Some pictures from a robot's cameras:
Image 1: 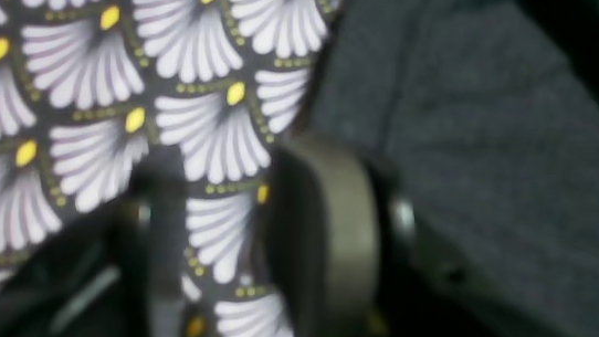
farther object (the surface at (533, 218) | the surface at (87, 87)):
The surface at (533, 218)
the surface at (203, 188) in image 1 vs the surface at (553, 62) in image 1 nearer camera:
The surface at (203, 188) in image 1
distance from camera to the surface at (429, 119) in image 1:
17.0 centimeters
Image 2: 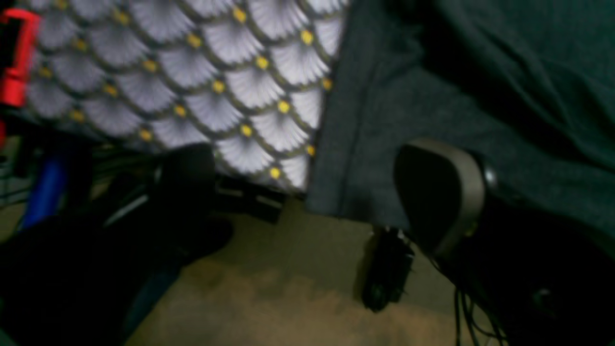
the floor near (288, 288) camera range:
96.4 centimeters
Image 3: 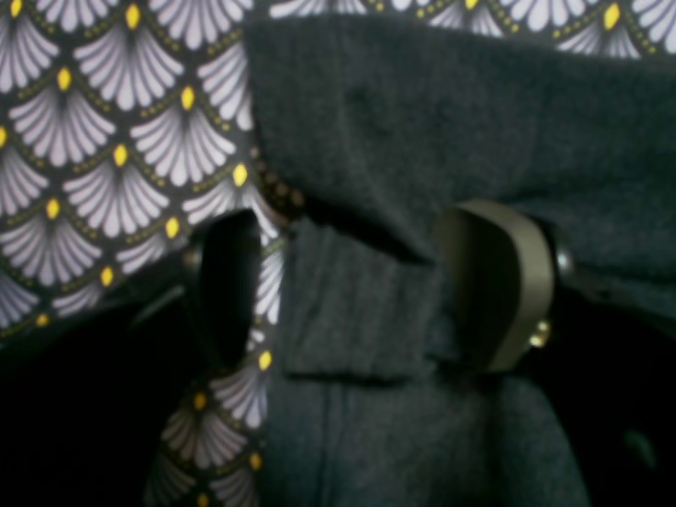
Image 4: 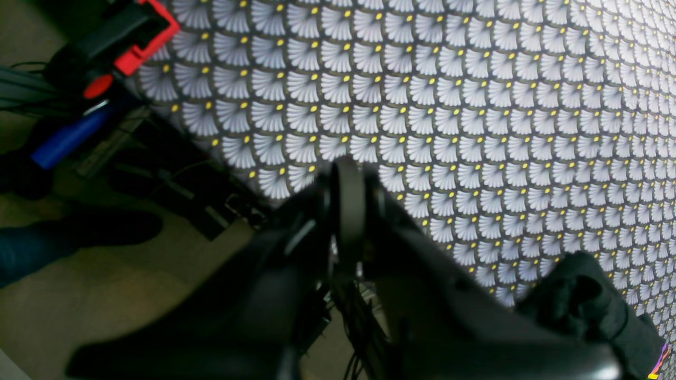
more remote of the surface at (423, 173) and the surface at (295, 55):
The surface at (423, 173)
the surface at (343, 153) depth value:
25.5 centimeters
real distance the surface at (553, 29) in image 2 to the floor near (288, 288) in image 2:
98.5 centimeters
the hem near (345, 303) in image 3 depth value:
10.2 centimeters
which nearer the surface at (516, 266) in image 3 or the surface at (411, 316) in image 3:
The surface at (516, 266) in image 3
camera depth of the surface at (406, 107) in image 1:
16.7 centimeters
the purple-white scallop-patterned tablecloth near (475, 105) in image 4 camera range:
28.0 centimeters
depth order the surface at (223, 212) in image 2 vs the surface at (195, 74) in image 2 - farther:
The surface at (223, 212) in image 2
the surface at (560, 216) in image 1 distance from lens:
17.7 centimeters
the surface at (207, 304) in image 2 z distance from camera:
98.0 centimeters
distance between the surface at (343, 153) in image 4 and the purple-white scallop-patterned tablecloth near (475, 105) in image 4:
14.1 centimeters
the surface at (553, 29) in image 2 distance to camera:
14.4 centimeters
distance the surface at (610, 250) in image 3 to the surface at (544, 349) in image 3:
3.7 centimeters
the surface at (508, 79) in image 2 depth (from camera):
13.9 centimeters
